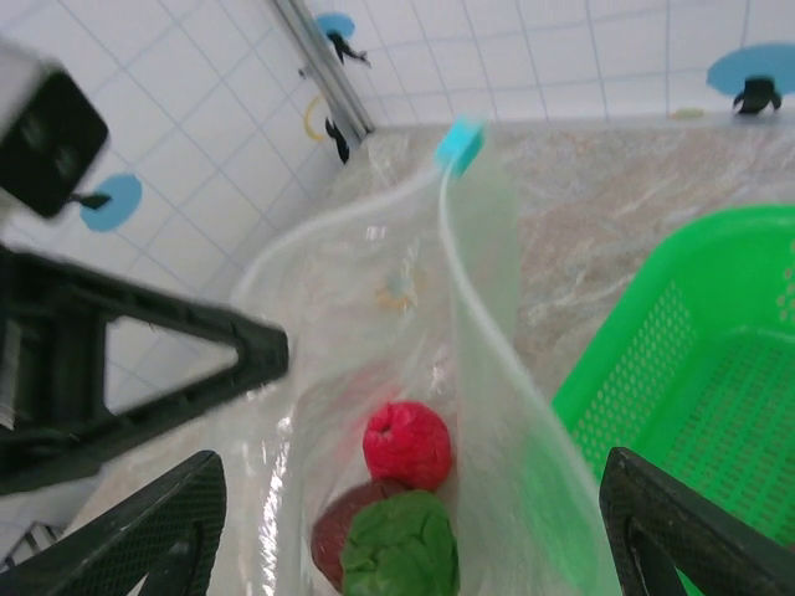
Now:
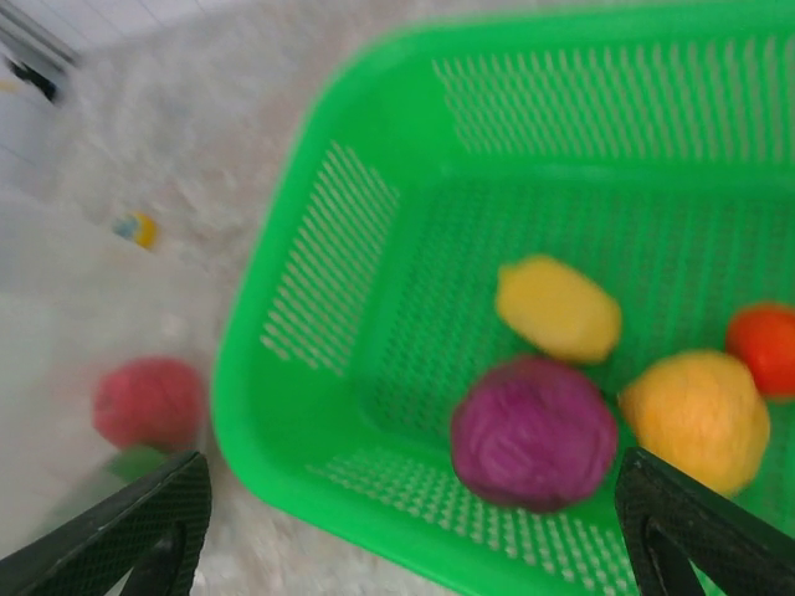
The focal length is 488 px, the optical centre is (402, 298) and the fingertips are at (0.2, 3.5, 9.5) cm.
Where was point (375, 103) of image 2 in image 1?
[714, 258]
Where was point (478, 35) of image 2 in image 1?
out of view
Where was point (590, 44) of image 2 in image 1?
out of view
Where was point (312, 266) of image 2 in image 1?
[628, 371]
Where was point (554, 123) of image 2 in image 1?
out of view
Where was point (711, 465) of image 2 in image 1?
out of view
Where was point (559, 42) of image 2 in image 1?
out of view
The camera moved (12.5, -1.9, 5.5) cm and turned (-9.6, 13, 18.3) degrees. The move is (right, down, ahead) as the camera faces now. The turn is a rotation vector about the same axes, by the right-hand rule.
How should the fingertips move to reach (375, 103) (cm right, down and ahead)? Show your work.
Match in image 1: (714, 258)
Lens distortion: small
With the camera's turn undone = (714, 258) rotated by (9.6, -13, -18.3) degrees = (548, 109)
Parallax in x = 548 - 375 = 173 px
Pixels from centre = 548 - 402 = 146 px
Depth = (focal length * move right - pixels from centre * move ahead) / parallax = (488 * 12.5 - 146 * 5.5) / 173 = (6100 - 803) / 173 = 5297 / 173 = 30.6 cm
Right of the camera = (x - centre x) * depth / focal length = (375 - 402) * 30.6 / 488 = -1.7 cm
Down from the camera = (y - centre y) * depth / focal length = (103 - 298) * 30.6 / 488 = -12.2 cm
Offset = (right, down, depth) - fingertips = (-1.7, -12.2, 30.6) - (0.2, 3.5, 9.5) = (-1.9, -15.7, 21.1) cm
Between the fingers? no
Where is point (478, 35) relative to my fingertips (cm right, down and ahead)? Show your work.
Match in image 1: out of view, so can't triangulate
Depth by eye: about 25.5 cm
Right of the camera: about 4.0 cm
Down from the camera: about -13.9 cm
Offset = (right, down, depth) - fingertips = (4.0, -13.9, 25.5) - (0.2, 3.5, 9.5) = (3.8, -17.4, 16.0) cm
Between the fingers? no
